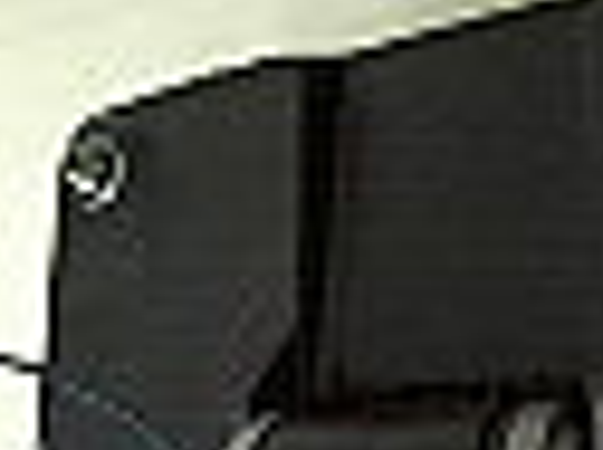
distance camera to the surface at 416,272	52.5 centimeters
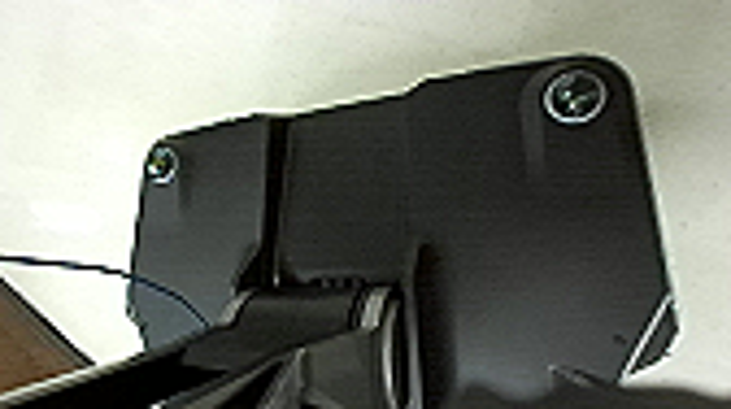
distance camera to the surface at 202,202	53.9 centimeters
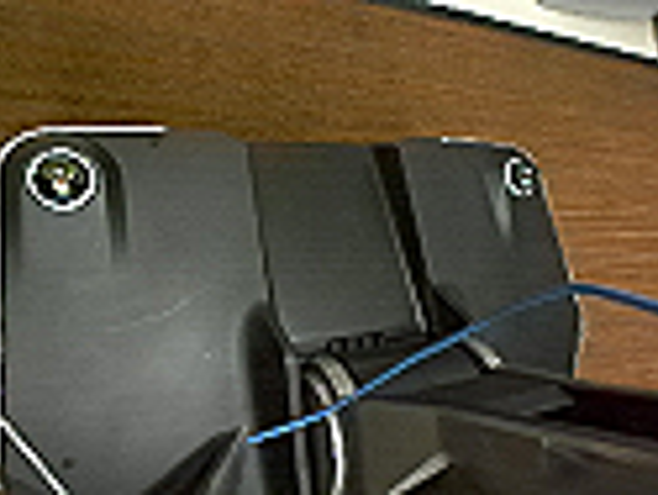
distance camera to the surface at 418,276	55.5 centimeters
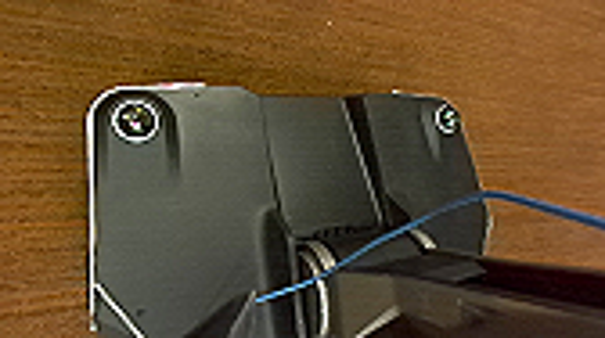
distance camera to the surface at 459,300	23.6 centimeters
